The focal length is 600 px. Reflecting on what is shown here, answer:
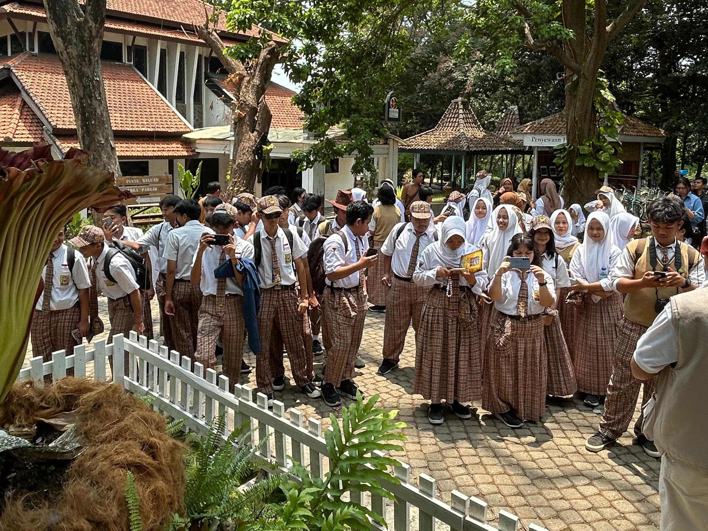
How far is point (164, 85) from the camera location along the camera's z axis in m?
19.2

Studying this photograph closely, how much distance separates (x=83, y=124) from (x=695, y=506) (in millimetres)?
8538

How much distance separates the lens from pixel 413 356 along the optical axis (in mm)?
7431

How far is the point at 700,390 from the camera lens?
2495 mm

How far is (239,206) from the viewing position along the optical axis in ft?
21.4

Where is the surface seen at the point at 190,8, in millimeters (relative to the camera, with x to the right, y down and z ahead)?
(-5657, -8919, 19815)

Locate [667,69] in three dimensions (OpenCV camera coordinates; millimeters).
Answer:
(11708, -7361, 21393)

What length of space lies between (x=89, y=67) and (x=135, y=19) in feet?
35.9

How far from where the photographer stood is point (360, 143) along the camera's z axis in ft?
40.3

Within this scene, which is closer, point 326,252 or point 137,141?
point 326,252

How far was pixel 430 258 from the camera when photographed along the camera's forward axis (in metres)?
5.58

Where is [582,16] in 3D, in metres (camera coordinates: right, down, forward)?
(4.33, -4.74, 10.75)

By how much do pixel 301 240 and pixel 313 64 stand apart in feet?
20.8

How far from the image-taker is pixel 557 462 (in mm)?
4739

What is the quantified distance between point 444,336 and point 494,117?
2244 cm

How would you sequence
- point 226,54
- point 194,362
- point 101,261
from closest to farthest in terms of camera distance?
point 194,362, point 101,261, point 226,54

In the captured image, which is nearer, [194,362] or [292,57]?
[194,362]

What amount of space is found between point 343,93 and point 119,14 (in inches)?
378

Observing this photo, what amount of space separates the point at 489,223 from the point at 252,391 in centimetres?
398

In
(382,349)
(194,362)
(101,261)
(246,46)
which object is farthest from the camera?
(246,46)

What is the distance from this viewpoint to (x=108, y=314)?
631cm

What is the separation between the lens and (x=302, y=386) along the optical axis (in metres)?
6.16
